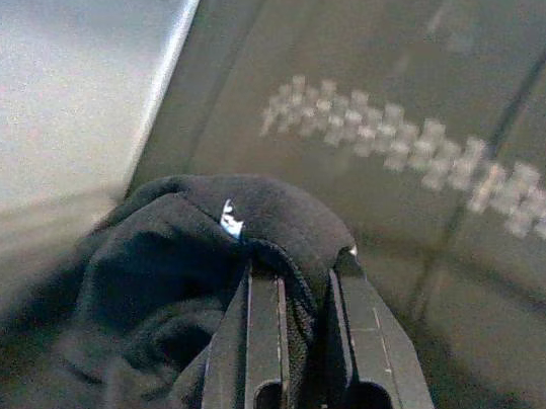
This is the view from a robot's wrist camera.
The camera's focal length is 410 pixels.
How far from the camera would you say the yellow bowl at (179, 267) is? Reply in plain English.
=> The camera can't see the yellow bowl from here.
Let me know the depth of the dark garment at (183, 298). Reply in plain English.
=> 11.5 centimeters, roughly.
